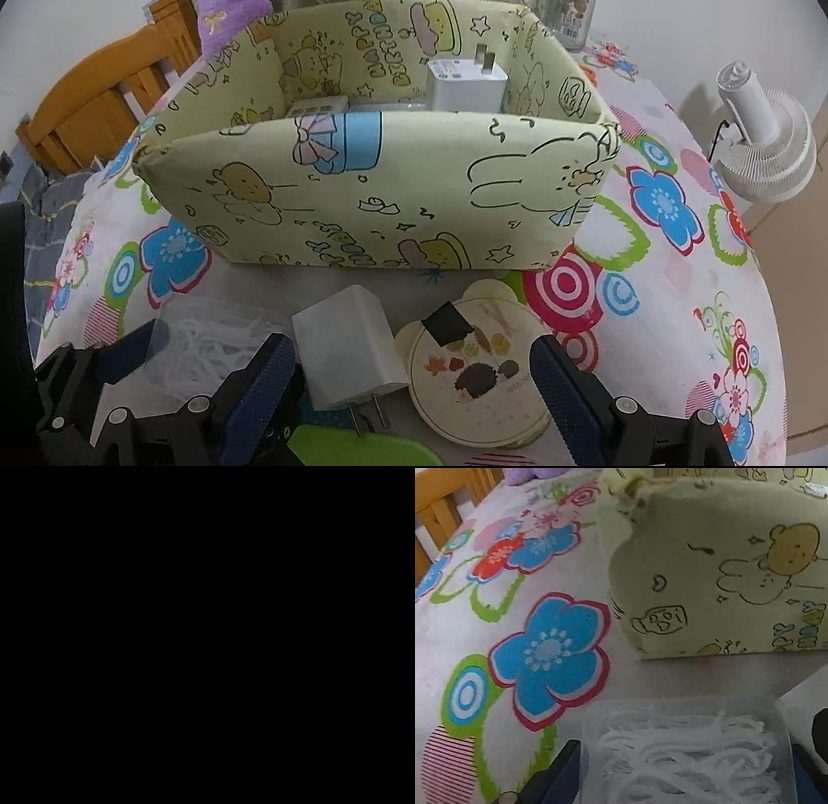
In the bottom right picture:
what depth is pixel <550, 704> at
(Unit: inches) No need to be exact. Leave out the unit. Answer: 6
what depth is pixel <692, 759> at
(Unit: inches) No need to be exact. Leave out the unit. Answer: 4
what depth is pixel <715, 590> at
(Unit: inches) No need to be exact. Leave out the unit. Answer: 4
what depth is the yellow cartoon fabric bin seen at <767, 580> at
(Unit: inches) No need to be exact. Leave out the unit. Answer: 4
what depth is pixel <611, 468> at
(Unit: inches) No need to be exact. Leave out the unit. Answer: 3
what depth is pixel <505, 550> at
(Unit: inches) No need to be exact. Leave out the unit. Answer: 10
